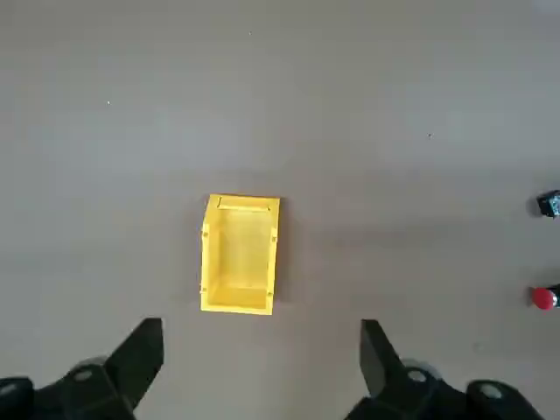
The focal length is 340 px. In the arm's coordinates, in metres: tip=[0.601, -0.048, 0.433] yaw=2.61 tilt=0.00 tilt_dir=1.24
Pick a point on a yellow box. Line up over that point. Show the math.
Yellow box: at (240, 227)
Where the gripper would land: (280, 214)
Offset right in the picture ≈ -0.070 m
Offset up in the picture ≈ -0.027 m
Picture right, in the arm's axes = (cos(yaw), sin(yaw)) = (cos(2.61), sin(2.61)) = (-0.862, 0.507)
Picture up, in the arm's axes = (-sin(yaw), cos(yaw)) = (-0.507, -0.862)
Move = offset right × picture right + offset up × picture up = -0.070 × (-0.862, 0.507) + (-0.027) × (-0.507, -0.862) = (0.074, -0.012) m
New position = tip + move = (0.601, -0.048) + (0.074, -0.012) = (0.675, -0.060) m
Distance to move = √(0.074² + (-0.012)²) = 0.075 m
Lined up to begin with (within 0.02 m)? 0.075 ≥ 0.02, so no
